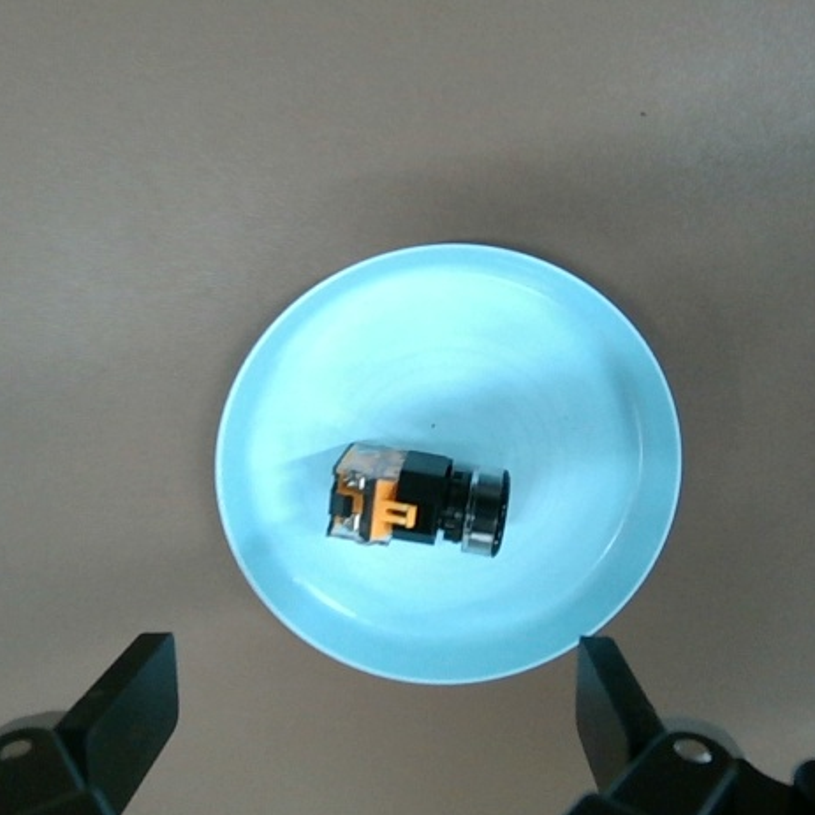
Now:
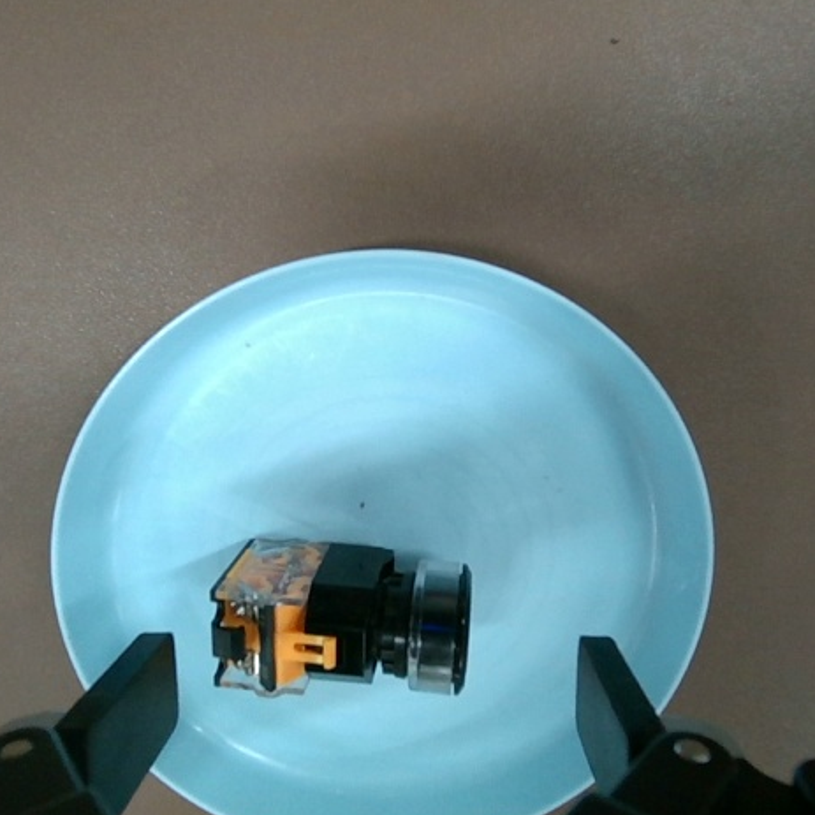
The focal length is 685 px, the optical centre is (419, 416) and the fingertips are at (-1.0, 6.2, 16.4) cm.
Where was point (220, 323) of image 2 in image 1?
[349, 287]
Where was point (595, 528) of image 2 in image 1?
[598, 458]
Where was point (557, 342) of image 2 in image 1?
[585, 321]
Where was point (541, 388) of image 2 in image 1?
[570, 353]
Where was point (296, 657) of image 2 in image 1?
[387, 518]
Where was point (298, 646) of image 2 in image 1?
[389, 510]
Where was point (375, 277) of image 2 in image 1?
[461, 263]
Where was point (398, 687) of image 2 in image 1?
[453, 549]
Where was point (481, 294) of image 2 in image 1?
[534, 282]
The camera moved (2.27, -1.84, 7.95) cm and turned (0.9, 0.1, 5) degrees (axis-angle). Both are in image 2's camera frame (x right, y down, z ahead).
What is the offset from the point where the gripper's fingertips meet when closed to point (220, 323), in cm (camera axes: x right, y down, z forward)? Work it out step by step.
Match in image 1: (349, 287)
Lens distortion: small
With the camera's turn undone = (349, 287) rotated by (-0.9, -0.1, -5) degrees = (338, 305)
Disparity in x = 338 - 220 = 118 px
Pixels from centre = 338 - 419 = -81 px
Depth = (focal length * move right - pixels from centre * move ahead) / disparity = (685 * 2.27 - (-81) * 7.95) / 118 = (1554.95 - (-643.95)) / 118 = 2198.9 / 118 = 18.6 cm
Right of the camera = (x - centre x) * depth / focal length = (220 - 419) * 18.6 / 685 = -5.4 cm
Down from the camera = (y - centre y) * depth / focal length = (323 - 416) * 18.6 / 685 = -2.5 cm
From the fingertips = (right, down, depth) - fingertips = (-5.4, -2.5, 18.6) - (-1.0, 6.2, 16.4) = (-4.4, -8.7, 2.2) cm
If I closed now, would that point be between the fingertips? no
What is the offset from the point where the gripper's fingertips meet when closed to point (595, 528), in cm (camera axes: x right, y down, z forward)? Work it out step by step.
Match in image 1: (598, 458)
Lens distortion: small
With the camera's turn undone = (598, 458) rotated by (-0.9, -0.1, -5) degrees = (600, 453)
Disparity in y = 453 - 528 = -75 px
Pixels from centre = 453 - 416 = 37 px
Depth = (focal length * move down - pixels from centre * move ahead) / disparity = (685 * (-1.84) - 37 * 7.95) / (-75) = (-1260.4 - 294.15) / (-75) = -1554.55 / (-75) = 20.7 cm
Right of the camera = (x - centre x) * depth / focal length = (595 - 419) * 20.7 / 685 = 5.3 cm
Down from the camera = (y - centre y) * depth / focal length = (528 - 416) * 20.7 / 685 = 3.4 cm
From the fingertips = (right, down, depth) - fingertips = (5.3, 3.4, 20.7) - (-1.0, 6.2, 16.4) = (6.3, -2.8, 4.3) cm
If I closed now, would that point be between the fingertips? no
